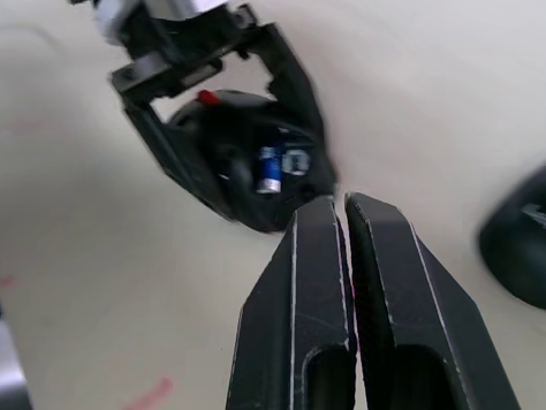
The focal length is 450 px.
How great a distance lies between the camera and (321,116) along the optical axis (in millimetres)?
233

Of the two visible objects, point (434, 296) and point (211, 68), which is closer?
point (434, 296)

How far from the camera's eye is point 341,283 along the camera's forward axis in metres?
0.066

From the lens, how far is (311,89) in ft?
0.766

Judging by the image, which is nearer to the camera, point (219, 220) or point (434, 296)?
point (434, 296)

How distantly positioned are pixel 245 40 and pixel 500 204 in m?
0.149

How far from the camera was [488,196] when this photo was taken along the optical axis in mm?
216

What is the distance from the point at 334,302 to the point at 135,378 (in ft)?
0.470

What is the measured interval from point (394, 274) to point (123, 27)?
0.184 meters

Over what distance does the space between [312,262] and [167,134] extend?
153 millimetres

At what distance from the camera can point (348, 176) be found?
0.233 meters

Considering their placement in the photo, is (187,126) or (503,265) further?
(187,126)

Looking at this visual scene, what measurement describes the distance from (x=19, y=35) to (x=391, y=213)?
0.369 m

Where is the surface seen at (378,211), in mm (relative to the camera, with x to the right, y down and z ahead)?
(19, 1, 81)

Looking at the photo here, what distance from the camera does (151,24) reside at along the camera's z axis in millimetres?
191

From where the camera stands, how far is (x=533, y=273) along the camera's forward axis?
18.1 centimetres

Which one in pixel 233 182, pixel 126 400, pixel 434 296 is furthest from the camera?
pixel 233 182

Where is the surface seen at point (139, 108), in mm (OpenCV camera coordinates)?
(-61, -44, 205)

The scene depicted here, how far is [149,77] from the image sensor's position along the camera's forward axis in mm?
199

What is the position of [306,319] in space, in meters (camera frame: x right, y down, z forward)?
(0.005, 0.015, 0.061)

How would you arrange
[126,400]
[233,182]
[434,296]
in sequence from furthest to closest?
[233,182], [126,400], [434,296]

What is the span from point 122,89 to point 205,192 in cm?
5.9

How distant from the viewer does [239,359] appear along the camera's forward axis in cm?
6.1
